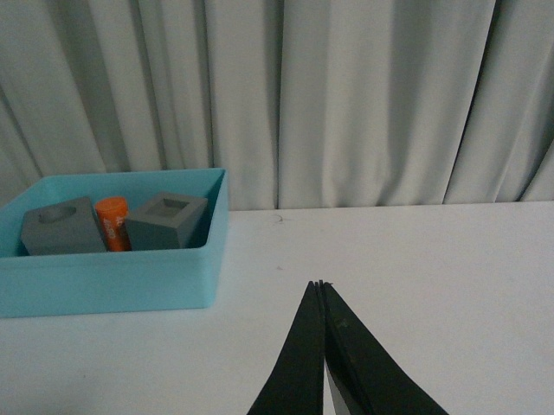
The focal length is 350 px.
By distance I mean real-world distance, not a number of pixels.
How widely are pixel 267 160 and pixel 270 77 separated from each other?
142 millimetres

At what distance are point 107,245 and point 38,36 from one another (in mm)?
322

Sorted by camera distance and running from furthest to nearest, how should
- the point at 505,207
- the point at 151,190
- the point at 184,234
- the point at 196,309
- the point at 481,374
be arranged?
the point at 505,207
the point at 151,190
the point at 184,234
the point at 196,309
the point at 481,374

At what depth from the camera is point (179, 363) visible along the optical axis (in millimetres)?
384

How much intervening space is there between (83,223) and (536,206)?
79.5 cm

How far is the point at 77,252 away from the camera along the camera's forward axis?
1.633ft

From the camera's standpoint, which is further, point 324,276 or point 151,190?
point 151,190

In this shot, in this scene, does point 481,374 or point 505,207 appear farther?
point 505,207

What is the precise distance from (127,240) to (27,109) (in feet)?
0.868

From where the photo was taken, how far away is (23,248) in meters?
0.519

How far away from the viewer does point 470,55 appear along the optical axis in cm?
50.8

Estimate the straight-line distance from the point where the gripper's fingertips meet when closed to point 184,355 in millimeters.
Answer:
345

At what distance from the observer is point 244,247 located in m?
0.567

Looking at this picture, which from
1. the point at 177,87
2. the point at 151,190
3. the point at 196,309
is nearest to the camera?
the point at 196,309

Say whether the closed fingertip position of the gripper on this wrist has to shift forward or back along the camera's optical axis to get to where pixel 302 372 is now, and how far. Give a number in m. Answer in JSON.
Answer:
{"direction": "back", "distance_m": 0.035}

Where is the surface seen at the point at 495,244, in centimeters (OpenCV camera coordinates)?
(35.7, 5.4, 56.0)

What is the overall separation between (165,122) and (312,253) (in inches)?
12.74

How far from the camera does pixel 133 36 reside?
0.504 meters

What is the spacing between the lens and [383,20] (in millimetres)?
505

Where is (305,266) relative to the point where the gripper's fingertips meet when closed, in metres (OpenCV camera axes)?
(0.034, 0.061, 0.423)

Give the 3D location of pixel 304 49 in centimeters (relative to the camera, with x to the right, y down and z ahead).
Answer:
(3.9, -23.7, 50.2)

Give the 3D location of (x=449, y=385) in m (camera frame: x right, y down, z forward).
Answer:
(0.179, 0.181, 0.356)

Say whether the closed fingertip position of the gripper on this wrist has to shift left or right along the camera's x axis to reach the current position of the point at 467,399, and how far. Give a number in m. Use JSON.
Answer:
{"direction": "right", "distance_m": 0.183}

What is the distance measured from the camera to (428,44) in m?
0.508

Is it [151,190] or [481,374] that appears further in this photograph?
[151,190]

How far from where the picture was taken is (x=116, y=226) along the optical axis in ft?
1.716

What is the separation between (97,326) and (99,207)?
7.15 inches
